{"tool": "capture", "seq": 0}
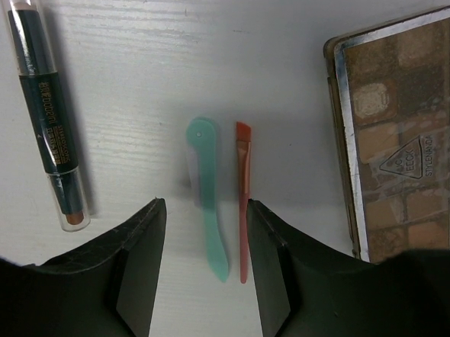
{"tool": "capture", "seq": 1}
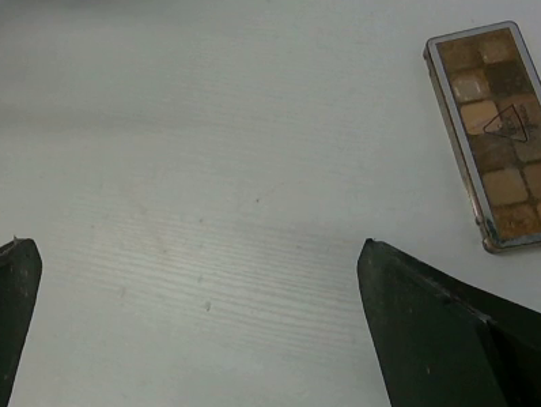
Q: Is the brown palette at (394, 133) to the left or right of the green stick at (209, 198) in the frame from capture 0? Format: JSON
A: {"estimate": "right"}
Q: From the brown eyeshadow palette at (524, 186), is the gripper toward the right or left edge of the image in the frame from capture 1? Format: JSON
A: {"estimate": "left"}
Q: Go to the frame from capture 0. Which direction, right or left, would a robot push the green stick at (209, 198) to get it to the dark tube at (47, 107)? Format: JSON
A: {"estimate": "left"}
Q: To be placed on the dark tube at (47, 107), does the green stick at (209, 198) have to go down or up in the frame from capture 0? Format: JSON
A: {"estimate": "up"}
